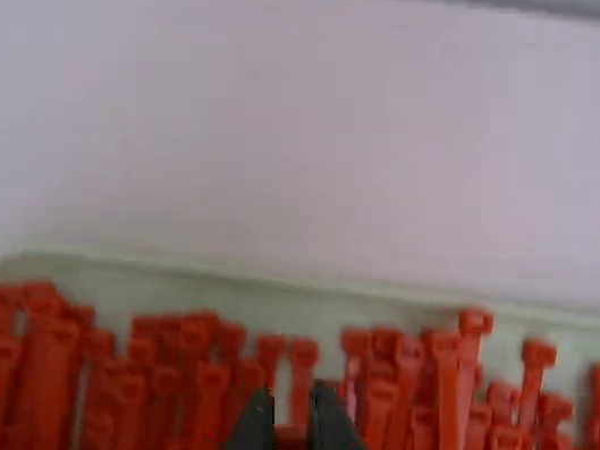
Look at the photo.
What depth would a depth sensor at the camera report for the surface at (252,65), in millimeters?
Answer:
175
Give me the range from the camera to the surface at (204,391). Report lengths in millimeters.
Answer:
132
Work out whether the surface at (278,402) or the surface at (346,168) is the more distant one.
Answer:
surface at (346,168)
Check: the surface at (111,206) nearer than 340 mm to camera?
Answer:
yes
